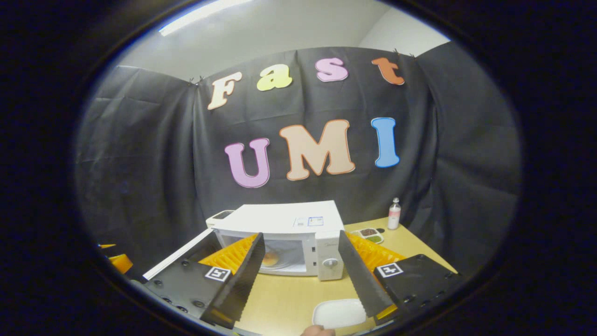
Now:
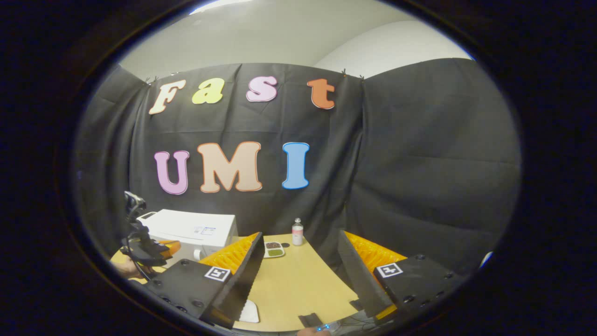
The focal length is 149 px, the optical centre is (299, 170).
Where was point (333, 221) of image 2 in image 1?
[420, 201]
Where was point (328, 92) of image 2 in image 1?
[394, 69]
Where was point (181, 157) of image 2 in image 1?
[260, 145]
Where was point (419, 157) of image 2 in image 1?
[489, 126]
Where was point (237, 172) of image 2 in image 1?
[328, 154]
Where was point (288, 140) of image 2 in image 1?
[374, 115]
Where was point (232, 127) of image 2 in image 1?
[313, 107]
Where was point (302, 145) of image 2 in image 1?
[389, 120]
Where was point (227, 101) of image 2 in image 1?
[300, 84]
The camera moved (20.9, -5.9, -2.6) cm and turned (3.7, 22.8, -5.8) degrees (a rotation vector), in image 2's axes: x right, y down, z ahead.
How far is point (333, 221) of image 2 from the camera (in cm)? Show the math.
Same point in image 1: (420, 201)
Lens distortion: too large to triangulate
Depth ≈ 106.2 cm
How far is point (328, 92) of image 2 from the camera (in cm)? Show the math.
Same point in image 1: (394, 69)
Lens distortion: too large to triangulate
Depth ≈ 91.2 cm
